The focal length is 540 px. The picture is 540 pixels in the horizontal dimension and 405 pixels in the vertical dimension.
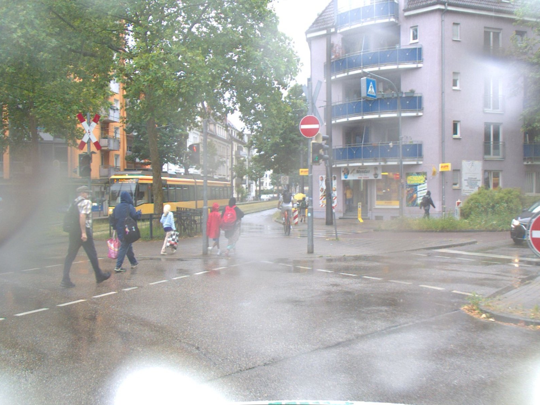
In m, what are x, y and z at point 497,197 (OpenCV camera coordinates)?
(3.09, -0.07, 7.32)

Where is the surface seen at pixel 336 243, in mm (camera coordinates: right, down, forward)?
(2174, 1254, 17647)

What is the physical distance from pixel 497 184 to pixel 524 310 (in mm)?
1617

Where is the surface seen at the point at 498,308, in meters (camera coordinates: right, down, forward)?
(3.04, 1.35, 7.18)

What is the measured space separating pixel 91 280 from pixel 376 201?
2653 centimetres

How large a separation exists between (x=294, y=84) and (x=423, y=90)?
1947 cm

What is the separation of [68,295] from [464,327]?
637 cm

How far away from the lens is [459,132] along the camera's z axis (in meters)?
32.2

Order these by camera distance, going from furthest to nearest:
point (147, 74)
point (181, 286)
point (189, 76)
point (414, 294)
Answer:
point (147, 74)
point (189, 76)
point (181, 286)
point (414, 294)

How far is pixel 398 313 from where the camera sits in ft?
24.3

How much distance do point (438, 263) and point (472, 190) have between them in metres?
1.07

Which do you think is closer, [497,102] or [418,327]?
[418,327]

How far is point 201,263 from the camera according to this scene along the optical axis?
13.3 m

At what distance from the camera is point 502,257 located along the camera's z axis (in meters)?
7.23

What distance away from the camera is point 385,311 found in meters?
7.51

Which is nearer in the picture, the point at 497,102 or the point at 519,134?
the point at 519,134

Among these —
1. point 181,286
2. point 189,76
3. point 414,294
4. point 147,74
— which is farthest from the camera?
point 147,74

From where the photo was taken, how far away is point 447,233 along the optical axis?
7.48m

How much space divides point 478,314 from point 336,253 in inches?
303

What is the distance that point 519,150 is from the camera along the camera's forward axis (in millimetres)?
7206

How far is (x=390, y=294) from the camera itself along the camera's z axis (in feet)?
27.7

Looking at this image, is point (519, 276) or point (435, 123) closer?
point (519, 276)

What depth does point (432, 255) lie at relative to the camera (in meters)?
7.40
